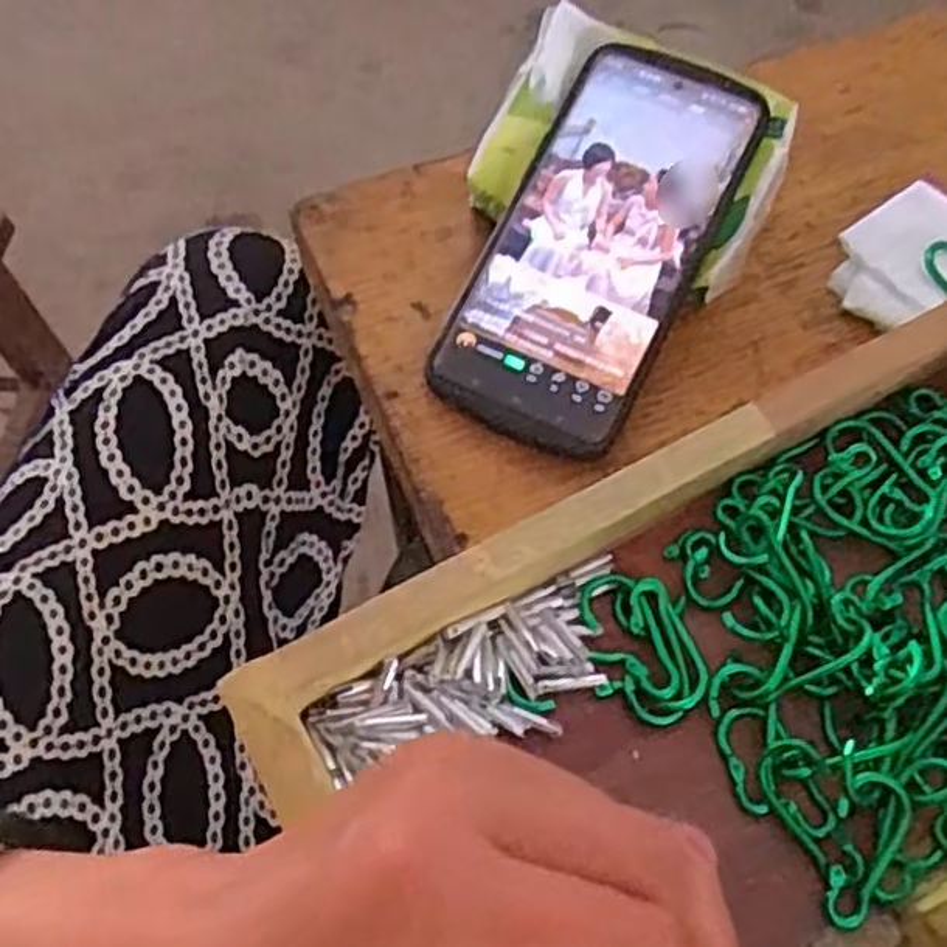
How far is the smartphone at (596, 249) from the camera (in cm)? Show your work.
Edges: (689, 59), (504, 432)
Physical span across the line of sight ≈ 16.1 cm
Span in pixels = √((689 - 504)² + (432 - 59)²) = 416 px
Focal length ≈ 1010 px
Depth = focal length · physical span / span in pixels = 1010 · 16.1 / 416 = 39.1 cm
